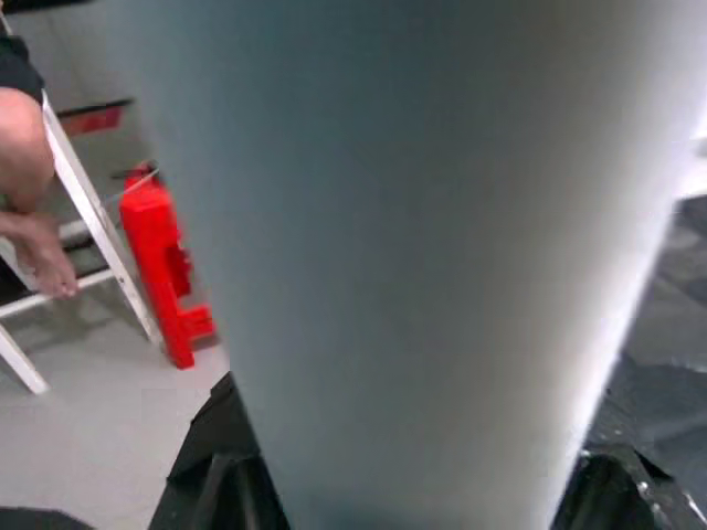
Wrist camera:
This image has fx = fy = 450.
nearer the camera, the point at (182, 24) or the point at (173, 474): The point at (182, 24).
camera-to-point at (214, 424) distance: 6.6 cm.
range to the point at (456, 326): 4.4 cm.
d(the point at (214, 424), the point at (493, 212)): 5.2 cm.
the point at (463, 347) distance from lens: 4.5 cm.
